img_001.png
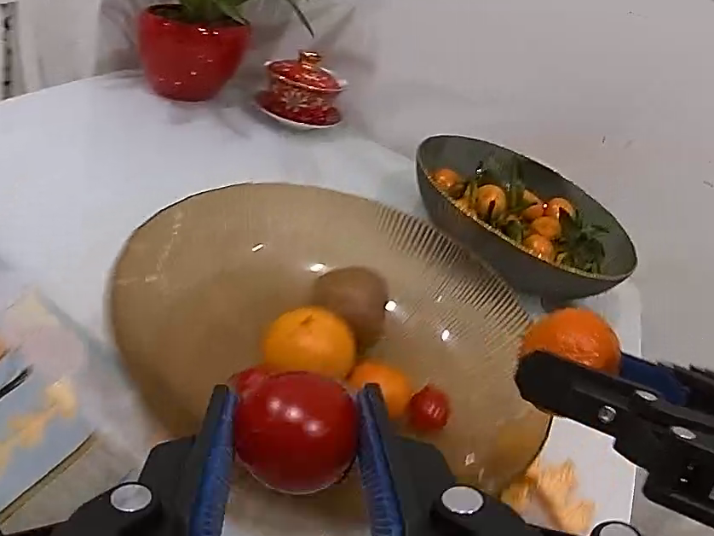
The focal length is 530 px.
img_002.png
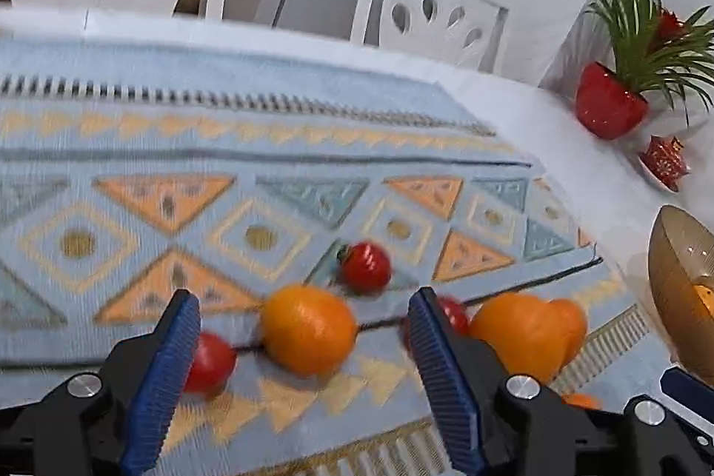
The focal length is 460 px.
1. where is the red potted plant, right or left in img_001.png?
Left
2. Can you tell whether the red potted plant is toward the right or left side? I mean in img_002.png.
Right
